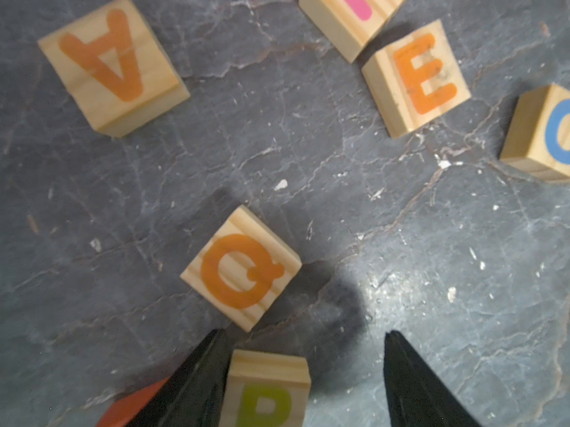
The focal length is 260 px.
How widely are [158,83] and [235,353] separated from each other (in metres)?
0.092

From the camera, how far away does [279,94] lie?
0.322 feet

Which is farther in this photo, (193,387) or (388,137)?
(388,137)

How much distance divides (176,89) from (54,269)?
2.93 inches

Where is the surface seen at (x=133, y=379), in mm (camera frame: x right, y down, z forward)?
(-56, 59, 103)

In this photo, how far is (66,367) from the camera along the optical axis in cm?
10.1

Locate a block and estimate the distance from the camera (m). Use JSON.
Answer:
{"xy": [113, 65], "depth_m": 0.081}

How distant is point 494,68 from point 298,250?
0.114 metres

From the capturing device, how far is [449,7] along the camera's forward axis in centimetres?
10.0

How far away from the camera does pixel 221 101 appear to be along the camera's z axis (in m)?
0.097

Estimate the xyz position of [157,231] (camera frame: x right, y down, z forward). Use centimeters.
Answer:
(-4.7, 0.6, 9.9)

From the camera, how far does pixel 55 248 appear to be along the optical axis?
0.320ft

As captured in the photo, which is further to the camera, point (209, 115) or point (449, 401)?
point (209, 115)

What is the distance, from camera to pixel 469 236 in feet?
0.357

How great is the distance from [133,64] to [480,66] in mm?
136

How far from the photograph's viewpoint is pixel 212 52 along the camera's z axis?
95 mm

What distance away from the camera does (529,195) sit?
10.9 centimetres
